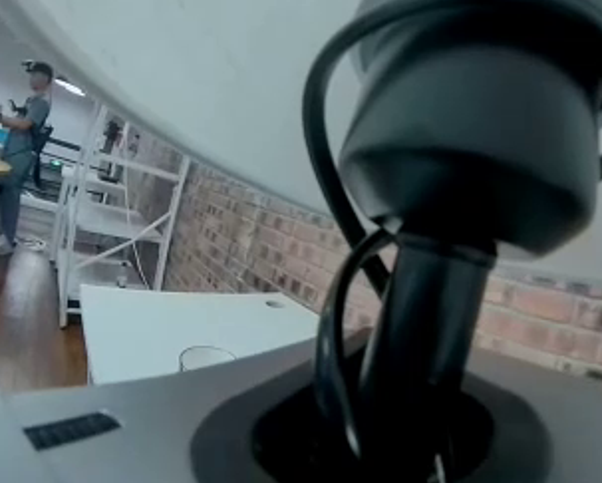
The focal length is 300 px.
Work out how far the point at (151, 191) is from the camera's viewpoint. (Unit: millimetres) It's roughly 2498 mm from the lens.
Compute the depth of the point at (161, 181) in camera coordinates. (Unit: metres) I'd say 2.320 m.
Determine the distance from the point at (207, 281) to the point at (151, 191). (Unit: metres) About 1.376 m.
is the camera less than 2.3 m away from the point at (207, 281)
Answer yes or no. yes
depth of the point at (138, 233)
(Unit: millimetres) Estimated at 1931 mm.
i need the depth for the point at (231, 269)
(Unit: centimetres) I'd estimate 137.6 cm.
